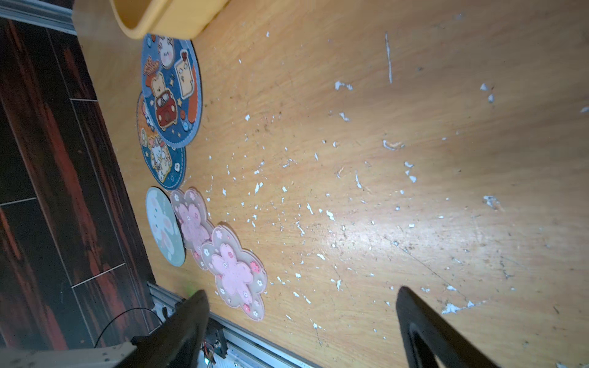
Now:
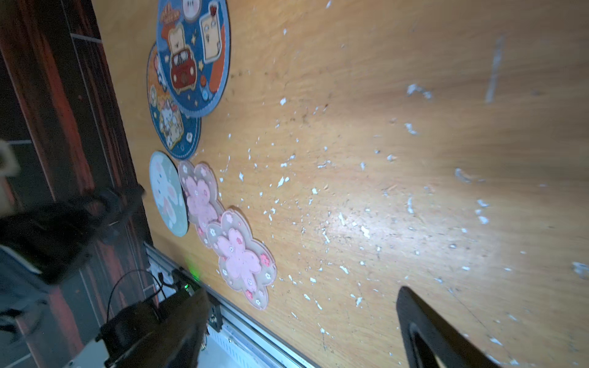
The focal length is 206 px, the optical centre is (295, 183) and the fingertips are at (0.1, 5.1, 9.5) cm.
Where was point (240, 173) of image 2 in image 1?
[223, 189]
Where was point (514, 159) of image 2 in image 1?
[420, 123]
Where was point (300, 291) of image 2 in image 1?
[289, 290]
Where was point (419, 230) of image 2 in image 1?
[369, 202]
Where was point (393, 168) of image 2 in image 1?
[339, 152]
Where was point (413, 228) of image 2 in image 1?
[365, 201]
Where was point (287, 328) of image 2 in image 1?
[285, 334]
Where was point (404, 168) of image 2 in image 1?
[346, 150]
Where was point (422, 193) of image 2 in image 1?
[365, 168]
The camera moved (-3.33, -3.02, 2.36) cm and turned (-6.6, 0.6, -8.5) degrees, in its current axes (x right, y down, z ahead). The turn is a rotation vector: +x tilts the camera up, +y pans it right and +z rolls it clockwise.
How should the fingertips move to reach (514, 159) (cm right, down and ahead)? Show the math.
In image 1: (420, 123)
Lens distortion: small
Corrected for the turn = (420, 123) rotated by (6.6, -0.6, 8.5) degrees = (431, 117)
Parallax in x = 431 - 514 = -83 px
Pixels from centre = 431 - 295 = 136 px
Depth = (focal length · move right - pixels from centre · move ahead) / parallax = (206 · (-3.33) - 136 · 2.36) / (-83) = (-685.98 - 320.96) / (-83) = -1006.94 / (-83) = 12.1 cm
Right of the camera = (x - centre x) · depth / focal length = (514 - 295) · 12.1 / 206 = 12.9 cm
Down from the camera = (y - centre y) · depth / focal length = (159 - 183) · 12.1 / 206 = -1.4 cm
From the fingertips = (right, down, depth) - fingertips = (12.9, -1.4, 12.1) - (0.1, 5.1, 9.5) = (12.8, -6.5, 2.6) cm
Is that point where the fingertips would close? no
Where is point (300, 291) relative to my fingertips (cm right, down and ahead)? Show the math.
In image 1: (289, 290)
Lens distortion: small
Corrected for the turn = (289, 290) rotated by (6.6, -0.6, 8.5) degrees = (274, 260)
Parallax in y = 260 - 291 = -31 px
Pixels from centre = 260 - 183 = 77 px
Depth = (focal length · move down - pixels from centre · move ahead) / parallax = (206 · (-3.02) - 77 · 2.36) / (-31) = (-622.12 - 181.72) / (-31) = -803.84 / (-31) = 25.9 cm
Right of the camera ≈ 0.6 cm
Down from the camera ≈ 12.7 cm
From the fingertips = (right, down, depth) - fingertips = (0.6, 12.7, 25.9) - (0.1, 5.1, 9.5) = (0.5, 7.6, 16.4) cm
Is that point where the fingertips would close? no
